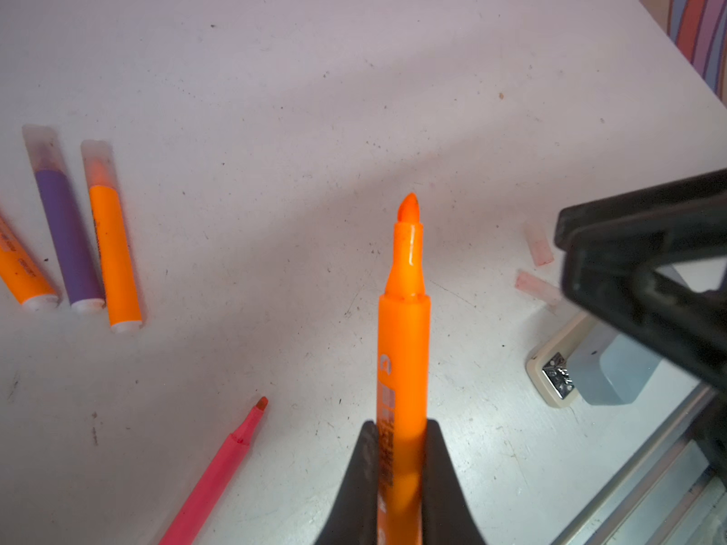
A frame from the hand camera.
Q1. Which one is less deep in the scene, point 355,250 or point 683,19?
A: point 683,19
B: point 355,250
A1. B: point 355,250

Q2. Camera distance of point 321,257?
A: 49.6 centimetres
B: 24.4 centimetres
A2. B: 24.4 centimetres

Q3. Less than 10 centimetres from the camera: is that where point 405,492 is?
A: No
B: Yes
A3. B: Yes

Q4. I'd like the distance from the camera to point 156,378.
A: 21.2 centimetres
B: 5.8 centimetres
C: 11.1 centimetres
A4. A: 21.2 centimetres

Q5. Please tell me the depth of point 116,507 as seen from the camera.
A: 3.9 centimetres
B: 19.4 centimetres
C: 11.3 centimetres
D: 6.6 centimetres
A5. B: 19.4 centimetres

